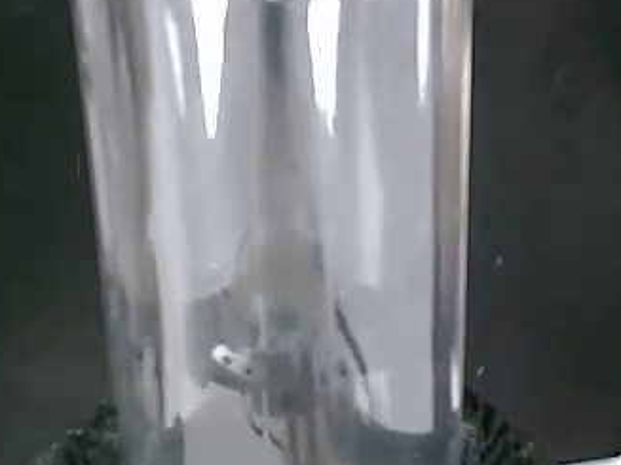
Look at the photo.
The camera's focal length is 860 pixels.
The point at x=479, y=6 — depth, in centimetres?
The point at x=479, y=6 sits about 19 centimetres away.

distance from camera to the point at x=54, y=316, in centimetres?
It's 23 centimetres away.

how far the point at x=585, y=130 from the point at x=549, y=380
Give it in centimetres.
It's about 7 centimetres.

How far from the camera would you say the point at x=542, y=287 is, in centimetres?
Its depth is about 22 centimetres.

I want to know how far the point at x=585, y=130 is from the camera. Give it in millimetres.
Close to 201 millimetres.

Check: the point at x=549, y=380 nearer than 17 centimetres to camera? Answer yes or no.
no

